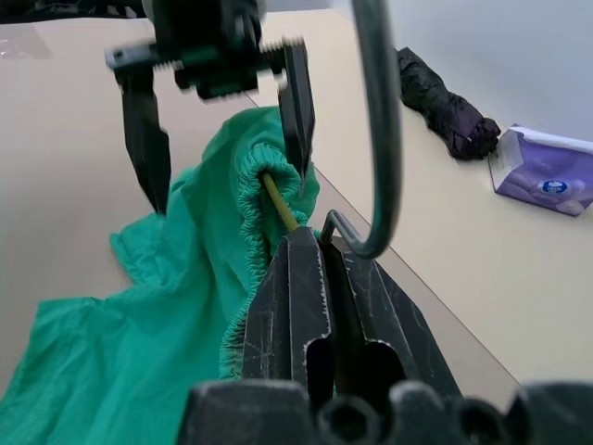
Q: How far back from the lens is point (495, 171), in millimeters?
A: The camera is 522 mm from point (495, 171).
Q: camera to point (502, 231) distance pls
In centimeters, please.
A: It's roughly 45.2 cm from the lens.
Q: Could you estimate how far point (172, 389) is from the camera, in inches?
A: Point (172, 389) sits about 9.9 in away.
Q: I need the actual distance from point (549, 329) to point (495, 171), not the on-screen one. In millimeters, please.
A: They're about 241 mm apart.
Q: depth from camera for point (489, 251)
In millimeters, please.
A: Maybe 424 mm.
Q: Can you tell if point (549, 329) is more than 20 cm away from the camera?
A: Yes.
